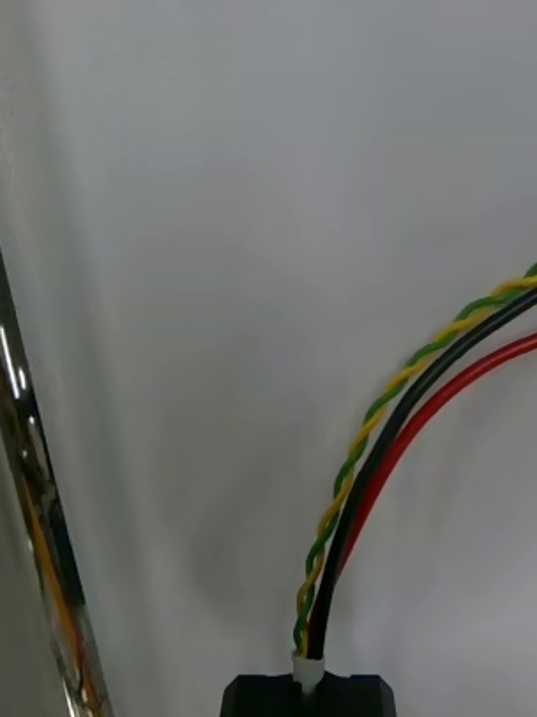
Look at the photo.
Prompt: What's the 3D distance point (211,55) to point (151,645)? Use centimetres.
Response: 9.3

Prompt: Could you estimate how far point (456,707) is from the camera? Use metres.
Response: 0.115

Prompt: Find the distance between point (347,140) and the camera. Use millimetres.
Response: 91

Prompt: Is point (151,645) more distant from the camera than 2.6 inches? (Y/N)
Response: Y

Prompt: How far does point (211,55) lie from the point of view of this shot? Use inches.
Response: 3.5

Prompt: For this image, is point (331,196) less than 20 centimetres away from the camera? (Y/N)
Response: Y

